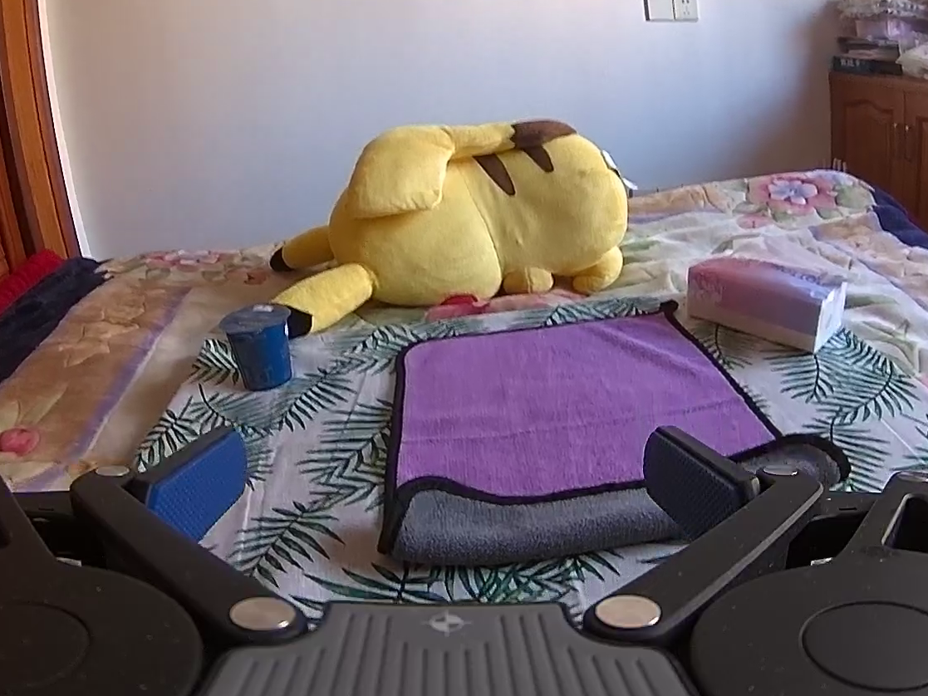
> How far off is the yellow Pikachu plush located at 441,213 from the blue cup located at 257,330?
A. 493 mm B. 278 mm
B.
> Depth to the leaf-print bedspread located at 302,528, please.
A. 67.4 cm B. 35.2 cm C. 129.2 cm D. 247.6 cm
B.
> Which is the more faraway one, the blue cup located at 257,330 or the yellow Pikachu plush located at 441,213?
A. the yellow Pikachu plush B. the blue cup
A.
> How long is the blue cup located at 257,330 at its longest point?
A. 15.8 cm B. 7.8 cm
B.
